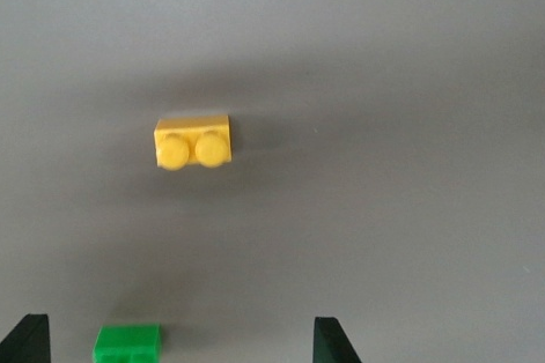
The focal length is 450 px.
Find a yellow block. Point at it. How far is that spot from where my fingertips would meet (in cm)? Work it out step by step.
Where the fingertips would meet: pixel (183, 327), depth ≈ 16.4 cm
Yellow block: pixel (183, 140), depth ≈ 36.4 cm
Forward = object depth - fingertip depth = 36.4 - 16.4 = 20.0 cm
Right of the fingertips ≈ -1.3 cm
Down from the fingertips ≈ -7.6 cm
Distance = √(forward² + right² + down²) = √(20.0² + (-1.3)² + (-7.6)²) = 21.4 cm
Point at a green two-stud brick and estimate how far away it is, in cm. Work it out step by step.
Position in the image: (127, 349)
Edge pixels: (93, 355), (159, 355)
Span in the image = 159 - 93 = 66 px
Physical span ≈ 6.5 cm
Distance from the camera = focal length × physical span / span in the image = 450 × 6.5 / 66 = 44.3 cm
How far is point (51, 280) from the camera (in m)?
0.45
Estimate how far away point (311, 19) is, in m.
0.38
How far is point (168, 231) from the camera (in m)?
0.44
